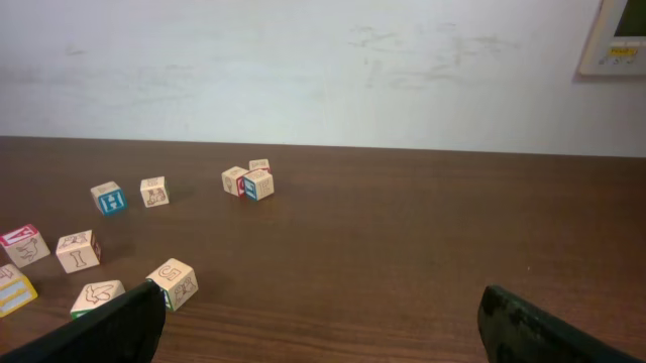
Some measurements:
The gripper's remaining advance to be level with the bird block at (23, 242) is 21.3 centimetres.
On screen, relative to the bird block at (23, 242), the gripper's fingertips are lower.
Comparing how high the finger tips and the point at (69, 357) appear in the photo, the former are higher.
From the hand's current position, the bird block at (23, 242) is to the left.
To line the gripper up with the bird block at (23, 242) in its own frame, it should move 31.8 centimetres left and 13.3 centimetres down.
